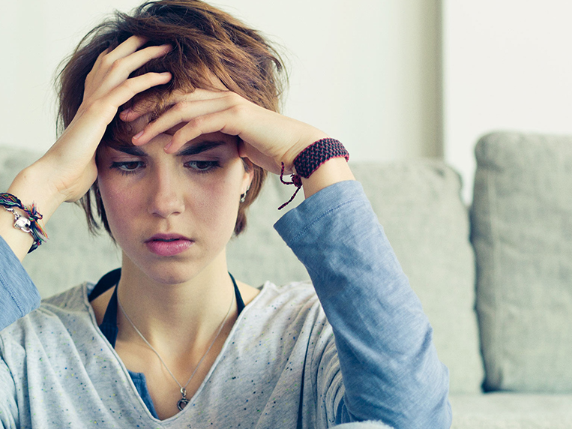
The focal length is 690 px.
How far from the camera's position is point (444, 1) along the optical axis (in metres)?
1.96

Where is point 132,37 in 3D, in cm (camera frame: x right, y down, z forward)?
(-20, -23, 88)

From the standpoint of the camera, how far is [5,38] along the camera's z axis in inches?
80.6

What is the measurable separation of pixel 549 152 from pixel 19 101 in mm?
1494

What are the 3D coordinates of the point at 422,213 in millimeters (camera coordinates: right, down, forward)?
(284, -2, 1460)

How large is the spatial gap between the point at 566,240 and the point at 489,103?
0.62 meters

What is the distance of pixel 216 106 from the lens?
2.65 ft

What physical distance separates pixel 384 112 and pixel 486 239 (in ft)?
2.14

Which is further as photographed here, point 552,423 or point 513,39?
point 513,39

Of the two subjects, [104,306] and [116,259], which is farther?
[116,259]

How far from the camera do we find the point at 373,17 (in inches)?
79.7

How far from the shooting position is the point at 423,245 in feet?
4.71

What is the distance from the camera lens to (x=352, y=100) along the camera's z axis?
6.63ft

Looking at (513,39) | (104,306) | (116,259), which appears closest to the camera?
(104,306)

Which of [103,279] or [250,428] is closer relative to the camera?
[250,428]

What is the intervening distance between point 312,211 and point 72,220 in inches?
31.2

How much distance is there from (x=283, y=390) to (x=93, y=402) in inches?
9.5

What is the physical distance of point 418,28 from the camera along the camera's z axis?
2.02 m

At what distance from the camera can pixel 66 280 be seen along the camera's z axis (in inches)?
52.8

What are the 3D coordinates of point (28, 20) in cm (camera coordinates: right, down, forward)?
(-77, -58, 203)

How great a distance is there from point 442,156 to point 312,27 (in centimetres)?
53

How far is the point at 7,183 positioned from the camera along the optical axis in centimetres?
133

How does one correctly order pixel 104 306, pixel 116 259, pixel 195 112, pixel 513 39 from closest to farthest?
pixel 195 112 < pixel 104 306 < pixel 116 259 < pixel 513 39
